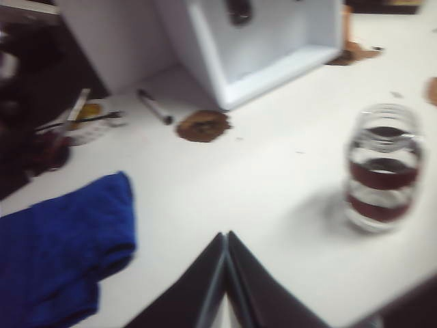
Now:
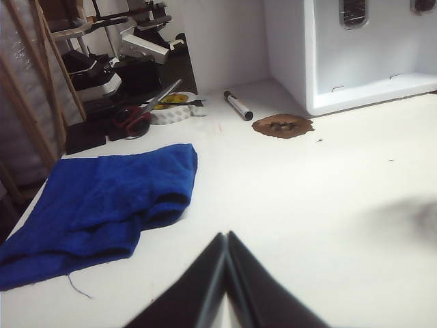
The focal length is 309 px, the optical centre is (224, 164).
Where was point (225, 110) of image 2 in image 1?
[144, 114]
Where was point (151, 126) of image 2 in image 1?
[71, 148]
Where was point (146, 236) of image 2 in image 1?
[106, 284]
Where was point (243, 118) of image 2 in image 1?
[163, 122]
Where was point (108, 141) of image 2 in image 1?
[30, 178]
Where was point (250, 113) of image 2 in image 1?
[170, 117]
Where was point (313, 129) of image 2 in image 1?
[229, 126]
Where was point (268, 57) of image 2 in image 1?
[170, 42]
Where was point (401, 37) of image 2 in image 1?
[289, 18]
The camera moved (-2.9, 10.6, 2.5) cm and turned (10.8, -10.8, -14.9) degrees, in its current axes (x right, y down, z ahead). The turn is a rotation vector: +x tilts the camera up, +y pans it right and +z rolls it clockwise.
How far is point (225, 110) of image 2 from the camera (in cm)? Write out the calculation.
Match in image 1: (144, 114)
Lens distortion: small
With the camera's turn undone = (144, 114) rotated by (-10.8, 10.8, 14.9) degrees = (212, 162)
Shift in y = 162 - 110 = 52 px
Pixels from centre = 162 - 164 = -2 px
Depth = (focal length * move down - pixels from centre * move ahead) / shift = (309 * 10.6 - (-2) * 2.5) / 52 = (3275.4 - (-5)) / 52 = 3280.4 / 52 = 63.1 cm
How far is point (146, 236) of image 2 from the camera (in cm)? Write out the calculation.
Match in image 1: (106, 284)
Lens distortion: small
With the camera's turn undone = (106, 284) rotated by (-10.8, 10.8, 14.9) degrees = (127, 317)
Shift in y = 317 - 236 = 81 px
Pixels from centre = 317 - 164 = 153 px
Depth = (focal length * move down - pixels from centre * move ahead) / shift = (309 * 10.6 - 153 * 2.5) / 81 = (3275.4 - 382.5) / 81 = 2892.9 / 81 = 35.7 cm
